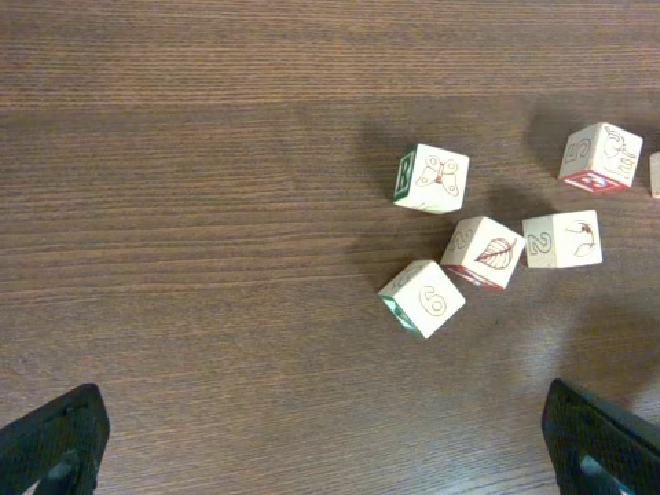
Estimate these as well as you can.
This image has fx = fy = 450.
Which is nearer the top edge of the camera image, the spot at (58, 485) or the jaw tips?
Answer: The jaw tips
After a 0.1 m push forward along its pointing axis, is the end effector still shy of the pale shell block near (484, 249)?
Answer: Yes
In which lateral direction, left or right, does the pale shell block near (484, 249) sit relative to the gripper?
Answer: Right
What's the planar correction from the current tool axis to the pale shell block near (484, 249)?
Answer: Right: 0.085 m, down: 0.035 m
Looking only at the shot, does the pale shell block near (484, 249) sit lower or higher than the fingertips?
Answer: Higher
